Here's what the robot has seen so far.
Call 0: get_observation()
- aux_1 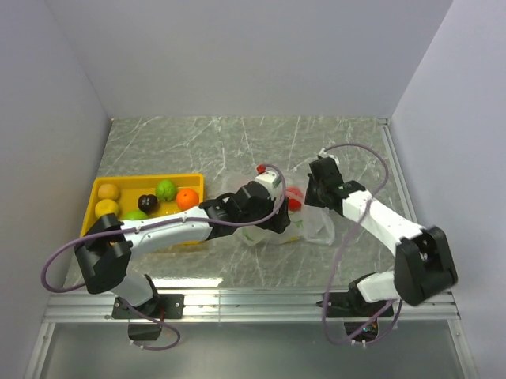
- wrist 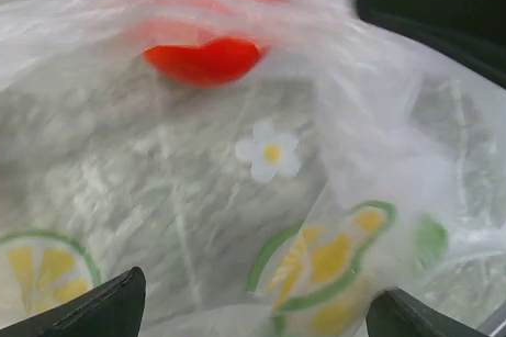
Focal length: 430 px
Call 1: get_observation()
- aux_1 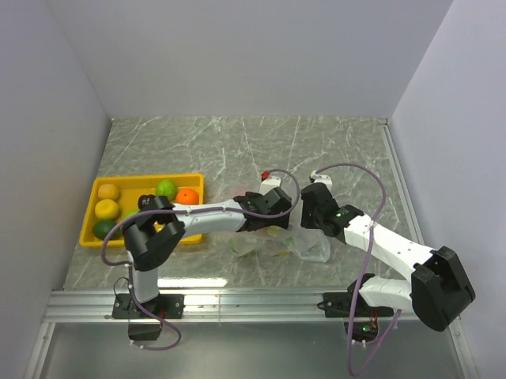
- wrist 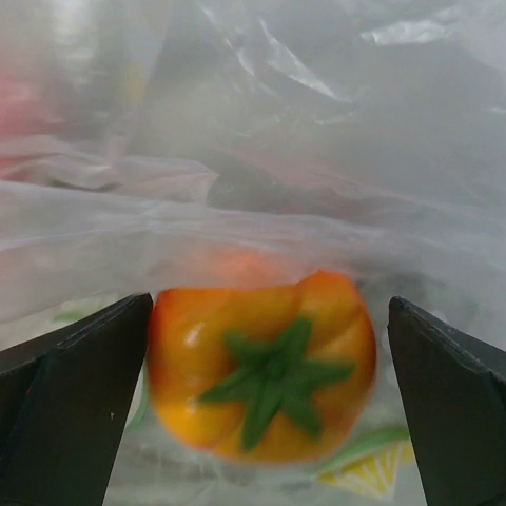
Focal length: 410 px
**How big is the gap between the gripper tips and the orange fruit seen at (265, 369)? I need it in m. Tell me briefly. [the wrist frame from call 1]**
About 0.028 m.

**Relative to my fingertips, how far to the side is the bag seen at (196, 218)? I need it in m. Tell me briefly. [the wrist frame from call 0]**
Something like 0.040 m left.

